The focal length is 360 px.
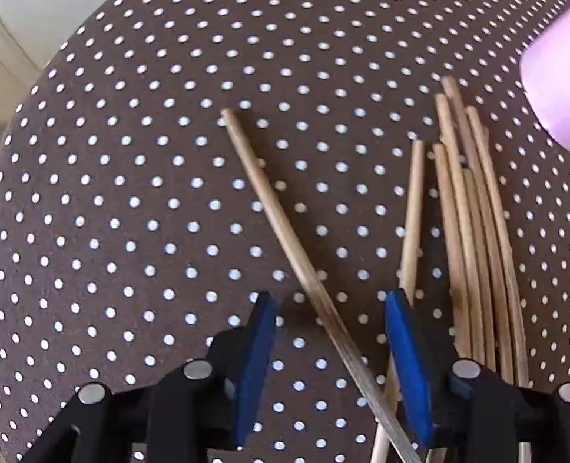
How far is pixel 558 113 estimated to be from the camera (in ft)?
0.47

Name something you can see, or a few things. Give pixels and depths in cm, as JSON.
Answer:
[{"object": "round table", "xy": [90, 181], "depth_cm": 13.2}]

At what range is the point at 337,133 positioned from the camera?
0.474ft

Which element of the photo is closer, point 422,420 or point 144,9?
point 422,420

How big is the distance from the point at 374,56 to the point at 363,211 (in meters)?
0.08

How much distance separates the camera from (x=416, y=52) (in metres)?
0.15

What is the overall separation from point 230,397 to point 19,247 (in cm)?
11.6

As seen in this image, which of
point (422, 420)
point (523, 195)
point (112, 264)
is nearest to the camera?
point (422, 420)

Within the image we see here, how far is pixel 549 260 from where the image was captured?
146 mm

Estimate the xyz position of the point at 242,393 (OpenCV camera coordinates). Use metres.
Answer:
(-0.011, 0.037, 0.077)

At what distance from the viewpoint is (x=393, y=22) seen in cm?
15.6

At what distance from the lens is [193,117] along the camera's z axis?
140 mm

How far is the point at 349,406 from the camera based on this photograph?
12.9 cm

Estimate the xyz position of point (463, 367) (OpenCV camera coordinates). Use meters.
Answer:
(0.041, 0.033, 0.074)

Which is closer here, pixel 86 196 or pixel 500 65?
pixel 86 196

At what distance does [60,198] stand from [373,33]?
6.35 inches

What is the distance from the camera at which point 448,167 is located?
0.14 metres

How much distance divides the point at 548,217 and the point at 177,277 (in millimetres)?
177
